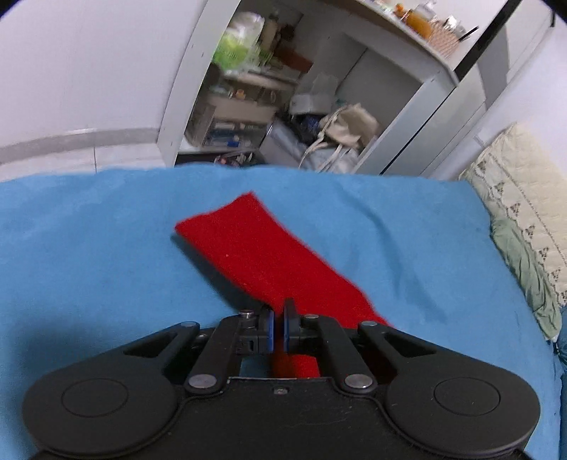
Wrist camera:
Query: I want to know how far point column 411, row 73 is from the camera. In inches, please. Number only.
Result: 24.3
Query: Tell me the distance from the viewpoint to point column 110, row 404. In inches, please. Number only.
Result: 1.8
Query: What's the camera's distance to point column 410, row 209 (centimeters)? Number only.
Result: 43.2
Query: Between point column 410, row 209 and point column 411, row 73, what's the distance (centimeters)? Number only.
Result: 51.1
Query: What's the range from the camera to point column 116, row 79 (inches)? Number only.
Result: 24.8
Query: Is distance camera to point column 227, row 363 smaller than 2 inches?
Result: No.
